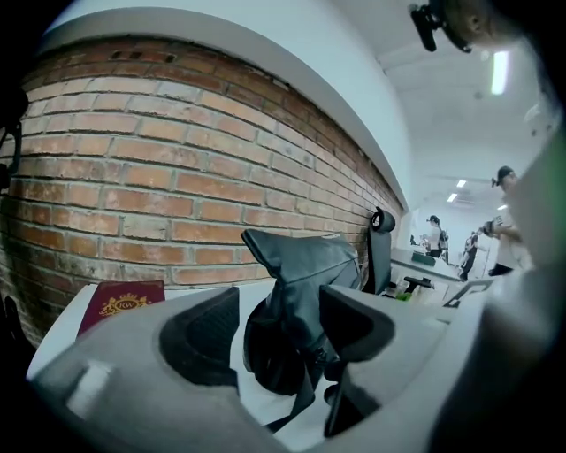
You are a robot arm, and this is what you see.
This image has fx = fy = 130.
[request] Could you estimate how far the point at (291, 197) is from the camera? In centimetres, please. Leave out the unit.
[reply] 44.9
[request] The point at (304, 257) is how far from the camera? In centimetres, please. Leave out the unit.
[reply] 13.3
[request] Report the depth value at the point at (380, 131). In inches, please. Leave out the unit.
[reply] 22.0
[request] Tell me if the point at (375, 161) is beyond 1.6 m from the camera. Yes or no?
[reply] no
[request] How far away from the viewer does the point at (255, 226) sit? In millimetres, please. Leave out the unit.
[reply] 388
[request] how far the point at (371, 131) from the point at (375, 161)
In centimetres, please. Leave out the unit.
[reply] 29.6
